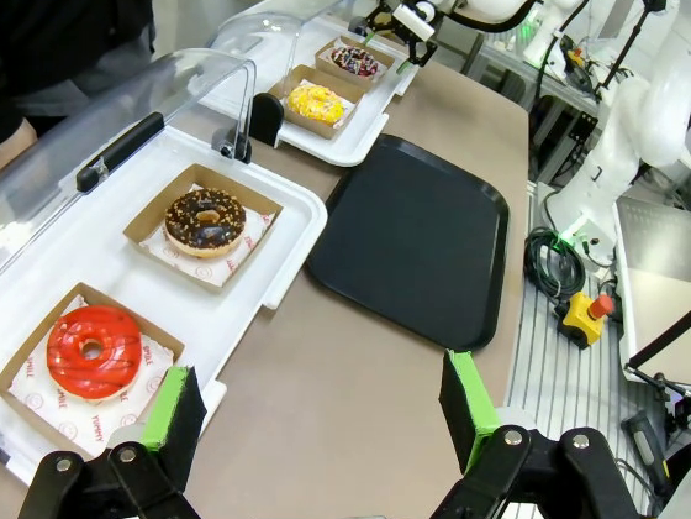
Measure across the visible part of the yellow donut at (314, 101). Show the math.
Actual span ≈ 8.8 cm
Edges: (290, 94), (342, 110)
Span in the image = √((342 - 290)² + (110 - 94)²) = 54 px
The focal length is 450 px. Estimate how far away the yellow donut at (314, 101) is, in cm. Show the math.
Depth = focal length × actual span / span in the image = 450 × 8.8 / 54 = 73.3 cm
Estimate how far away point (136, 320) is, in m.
0.415
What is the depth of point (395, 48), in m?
0.948
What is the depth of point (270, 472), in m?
0.372
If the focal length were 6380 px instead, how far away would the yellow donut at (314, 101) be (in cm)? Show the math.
Depth = focal length × actual span / span in the image = 6380 × 8.8 / 54 = 1039.7 cm
